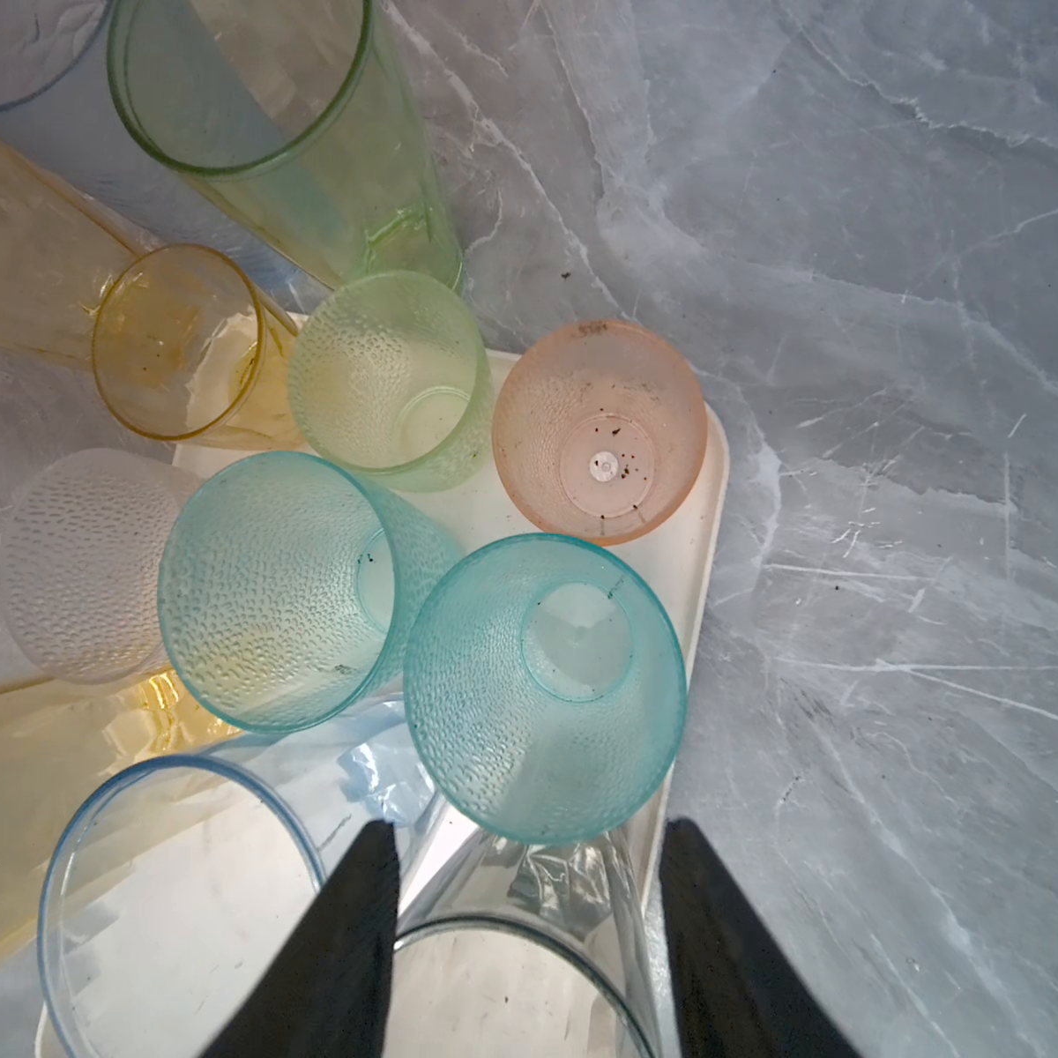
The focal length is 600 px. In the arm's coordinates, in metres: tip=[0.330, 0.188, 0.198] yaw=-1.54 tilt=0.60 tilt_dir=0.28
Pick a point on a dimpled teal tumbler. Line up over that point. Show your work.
Dimpled teal tumbler: at (544, 655)
Spot straight below the gripper: (575, 738)
Gap right in the picture ~ -0.008 m
Gap up in the picture ~ 0.020 m
Picture right, in the arm's axes = (cos(yaw), sin(yaw)) = (cos(-1.54), sin(-1.54)) = (0.031, -1.000)
Picture up, in the arm's axes = (-sin(yaw), cos(yaw)) = (1.000, 0.031)
Move = gap right * picture right + gap up * picture up = -0.008 * (0.031, -1.000) + 0.020 * (1.000, 0.031) = (0.020, 0.009) m
New position = tip + move = (0.330, 0.188) + (0.020, 0.009) = (0.350, 0.197) m
Distance to move = sqrt(0.020**2 + 0.009**2) = 0.022 m
Lined up to begin with (within 0.02 m)? 0.022 >= 0.02, so no
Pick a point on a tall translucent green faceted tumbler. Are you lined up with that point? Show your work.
Tall translucent green faceted tumbler: at (291, 163)
Spot straight below the gripper: (575, 738)
Gap right in the picture ~ -0.077 m
Gap up in the picture ~ 0.151 m
Picture right, in the arm's axes = (cos(yaw), sin(yaw)) = (cos(-1.54), sin(-1.54)) = (0.031, -1.000)
Picture up, in the arm's axes = (-sin(yaw), cos(yaw)) = (1.000, 0.031)
Move = gap right * picture right + gap up * picture up = -0.077 * (0.031, -1.000) + 0.151 * (1.000, 0.031) = (0.149, 0.082) m
New position = tip + move = (0.330, 0.188) + (0.149, 0.082) = (0.479, 0.270) m
Distance to move = sqrt(0.149**2 + 0.082**2) = 0.170 m
Lined up (within 0.02 m)? 0.170 >= 0.02, so no
